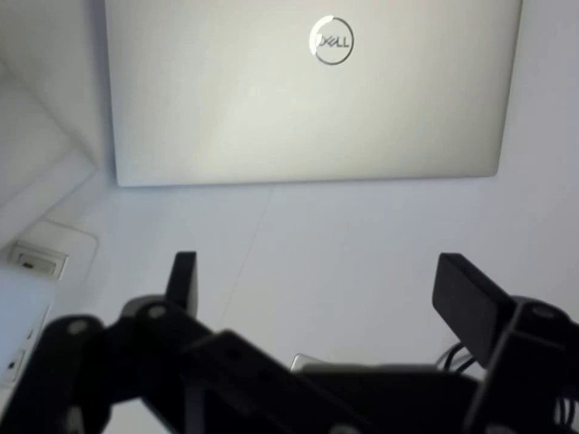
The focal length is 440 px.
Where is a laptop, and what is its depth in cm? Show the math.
Location: (280, 91)
Opposite edges: (111, 93), (508, 93)
Span in pixels = 508 - 111 = 397 px
Actual span ~ 34.8 cm
Depth = focal length * actual span / span in pixels = 440 * 34.8 / 397 = 38.6 cm
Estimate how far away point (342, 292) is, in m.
0.40
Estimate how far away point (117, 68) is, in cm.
33.4
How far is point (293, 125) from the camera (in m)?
0.36
